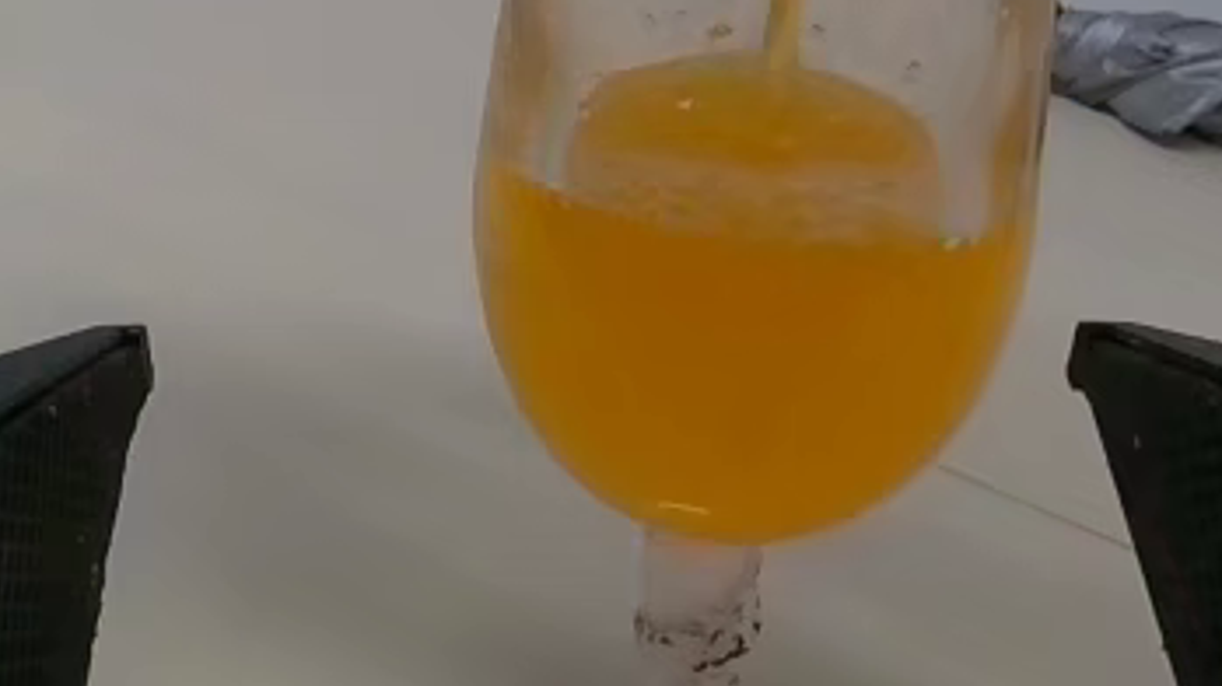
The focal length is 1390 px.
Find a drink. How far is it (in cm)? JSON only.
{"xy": [744, 327], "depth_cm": 15.4}
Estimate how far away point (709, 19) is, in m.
0.148
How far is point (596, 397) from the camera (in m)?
0.166
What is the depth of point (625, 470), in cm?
17.0
